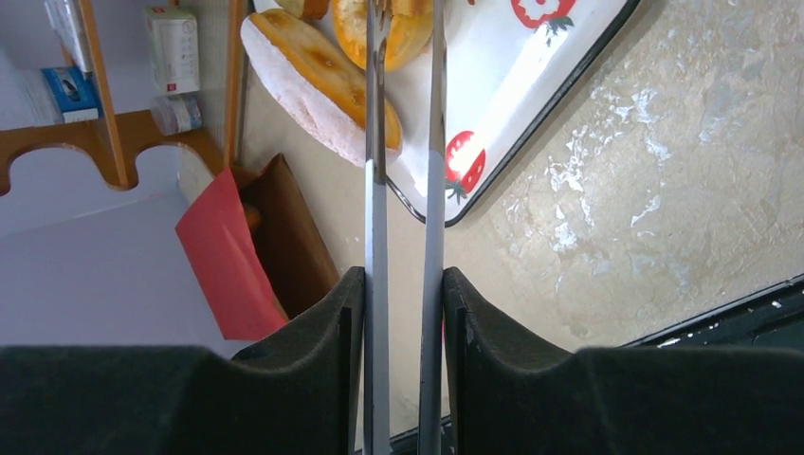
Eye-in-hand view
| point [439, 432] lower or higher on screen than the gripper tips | lower |
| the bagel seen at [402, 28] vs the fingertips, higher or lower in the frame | higher |
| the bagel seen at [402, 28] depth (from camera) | 281 mm |
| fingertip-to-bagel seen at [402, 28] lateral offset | 3 mm left |
